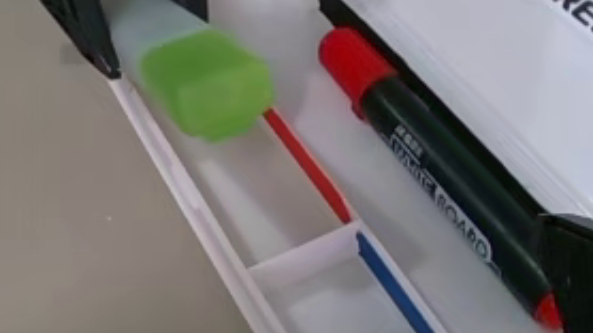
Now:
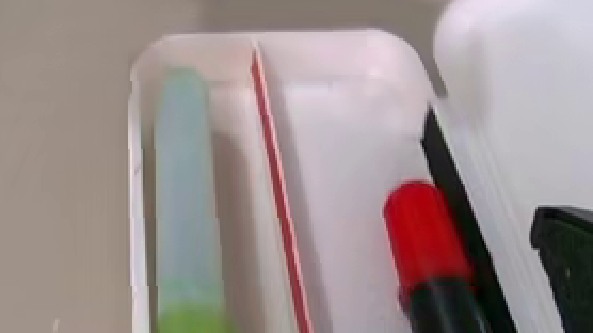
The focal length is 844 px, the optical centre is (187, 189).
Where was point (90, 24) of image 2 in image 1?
[33, 10]
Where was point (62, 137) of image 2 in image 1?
[55, 94]
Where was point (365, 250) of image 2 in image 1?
[314, 91]
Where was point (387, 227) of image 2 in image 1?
[326, 68]
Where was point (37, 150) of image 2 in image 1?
[39, 109]
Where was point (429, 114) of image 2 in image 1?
out of view
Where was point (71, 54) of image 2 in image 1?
[29, 35]
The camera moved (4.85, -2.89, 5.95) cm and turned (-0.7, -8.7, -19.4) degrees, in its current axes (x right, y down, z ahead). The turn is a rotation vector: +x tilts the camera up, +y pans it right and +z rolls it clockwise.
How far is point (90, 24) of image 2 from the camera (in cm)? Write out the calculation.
Same point in image 1: (33, 10)
Lens distortion: small
Corrected for the turn = (33, 10) rotated by (0.7, 8.7, 19.4) degrees = (229, -18)
Parallax in x = 229 - 90 = 139 px
Pixels from centre = 229 - 187 = 42 px
Depth = (focal length × move right - pixels from centre × move ahead) / parallax = (844 × 4.85 - 42 × 5.95) / 139 = (4093.4 - 249.9) / 139 = 3843.5 / 139 = 27.7 cm
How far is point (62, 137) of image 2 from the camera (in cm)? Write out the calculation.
Same point in image 1: (55, 94)
Lens distortion: small
Corrected for the turn = (55, 94) rotated by (0.7, 8.7, 19.4) degrees = (222, 68)
Parallax in x = 222 - 62 = 160 px
Pixels from centre = 222 - 187 = 35 px
Depth = (focal length × move right - pixels from centre × move ahead) / parallax = (844 × 4.85 - 35 × 5.95) / 160 = (4093.4 - 208.25) / 160 = 3885.15 / 160 = 24.3 cm
